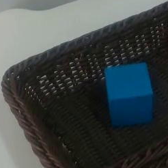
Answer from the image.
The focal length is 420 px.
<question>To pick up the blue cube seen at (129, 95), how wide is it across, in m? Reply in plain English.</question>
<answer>The blue cube seen at (129, 95) is roughly 0.050 meters across.</answer>
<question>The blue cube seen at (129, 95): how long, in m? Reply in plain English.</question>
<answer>The span of the blue cube seen at (129, 95) along its longest direction is 0.071 meters.</answer>
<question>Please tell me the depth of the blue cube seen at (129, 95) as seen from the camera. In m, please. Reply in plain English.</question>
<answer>The distance from the camera to the blue cube seen at (129, 95) comes out to 0.459 meters.</answer>
